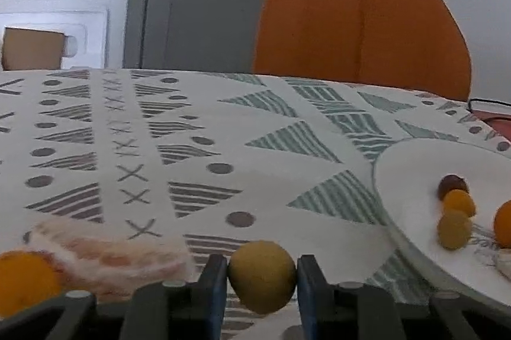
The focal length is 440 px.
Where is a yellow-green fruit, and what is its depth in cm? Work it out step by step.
Position in the image: (262, 277)
Edge pixels: (248, 242), (280, 309)
Apparent span = √((280 - 248)² + (309 - 242)²) = 74 px
True span ≈ 2.4 cm
Distance from the camera = focal length × true span / apparent span = 440 × 2.4 / 74 = 14.3 cm
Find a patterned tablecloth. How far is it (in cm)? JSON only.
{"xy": [151, 133], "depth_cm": 34.2}
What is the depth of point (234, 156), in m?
0.334
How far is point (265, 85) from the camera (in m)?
0.492
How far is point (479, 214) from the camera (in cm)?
31.9
